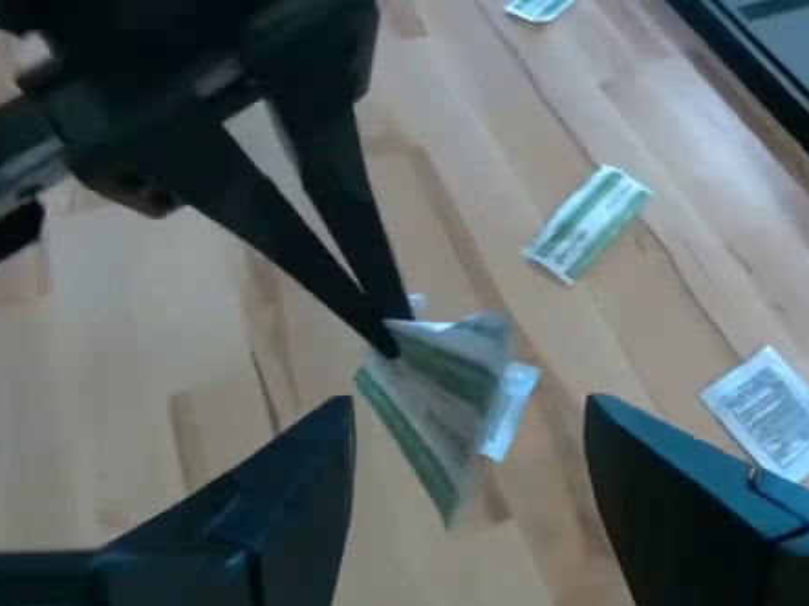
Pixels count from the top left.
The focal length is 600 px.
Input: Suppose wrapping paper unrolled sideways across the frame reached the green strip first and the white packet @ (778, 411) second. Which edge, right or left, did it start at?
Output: left
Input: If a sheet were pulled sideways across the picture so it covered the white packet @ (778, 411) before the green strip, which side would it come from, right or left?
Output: right
